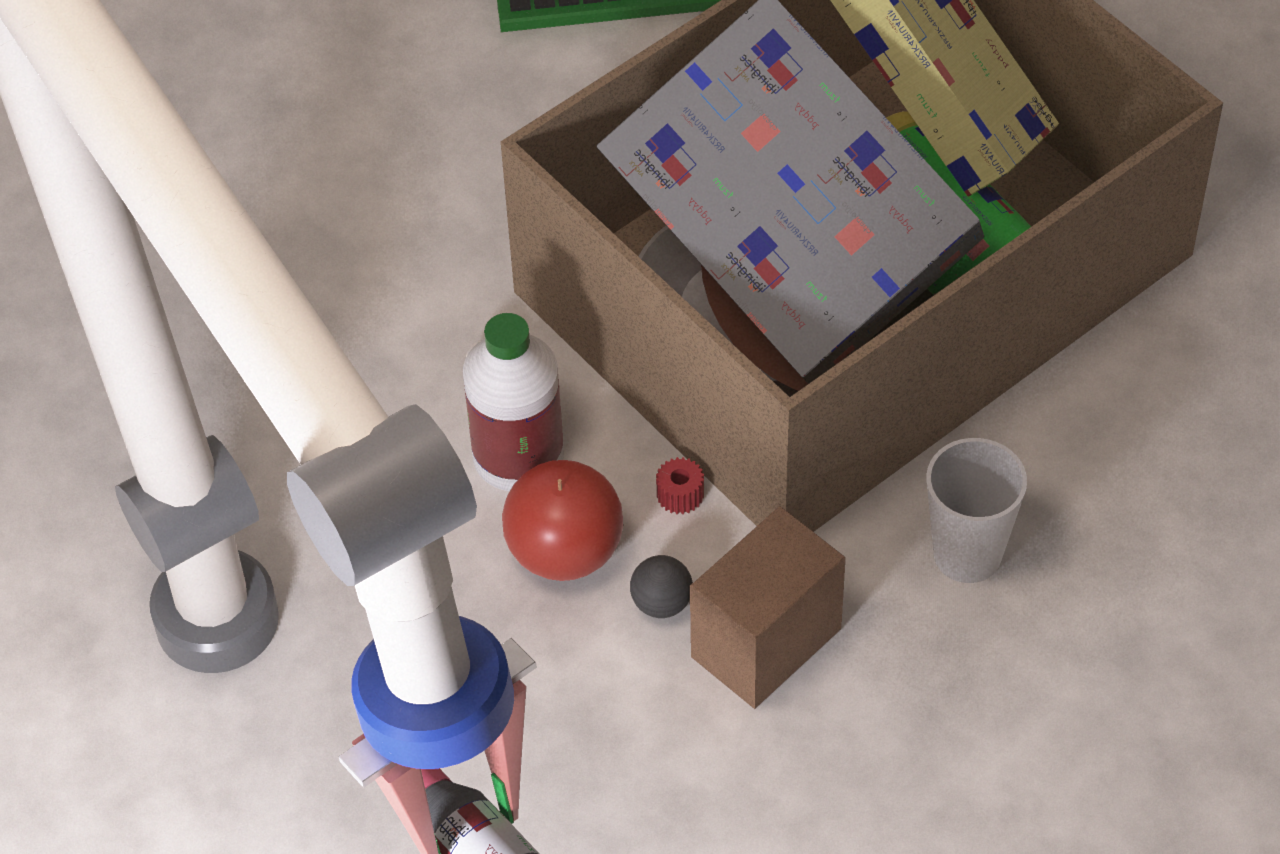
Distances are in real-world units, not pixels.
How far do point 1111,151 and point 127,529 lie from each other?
764mm

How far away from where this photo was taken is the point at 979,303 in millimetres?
2072

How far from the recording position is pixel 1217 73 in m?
2.366

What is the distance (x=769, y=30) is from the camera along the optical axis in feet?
6.848

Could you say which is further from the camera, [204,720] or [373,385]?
[373,385]

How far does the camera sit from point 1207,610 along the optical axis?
6.852 ft

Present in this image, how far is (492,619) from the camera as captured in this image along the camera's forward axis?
2097 millimetres

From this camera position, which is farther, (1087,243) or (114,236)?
(1087,243)

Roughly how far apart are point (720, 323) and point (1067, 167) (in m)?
0.326

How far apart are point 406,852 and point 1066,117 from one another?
0.747 m

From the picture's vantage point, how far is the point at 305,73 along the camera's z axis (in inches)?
93.94

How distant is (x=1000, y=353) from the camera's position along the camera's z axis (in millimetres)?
2148

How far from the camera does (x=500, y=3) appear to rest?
94.68 inches

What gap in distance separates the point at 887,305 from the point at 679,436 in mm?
190

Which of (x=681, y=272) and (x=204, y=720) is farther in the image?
(x=681, y=272)

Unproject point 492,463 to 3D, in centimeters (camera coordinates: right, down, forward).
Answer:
(-10.2, 2.5, 213.5)

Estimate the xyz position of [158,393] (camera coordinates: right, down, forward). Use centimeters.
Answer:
(-29.4, -2.0, 187.8)

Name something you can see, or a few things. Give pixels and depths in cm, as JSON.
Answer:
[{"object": "bottle", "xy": [512, 402], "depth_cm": 207.3}, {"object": "ball", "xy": [661, 586], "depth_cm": 206.2}]
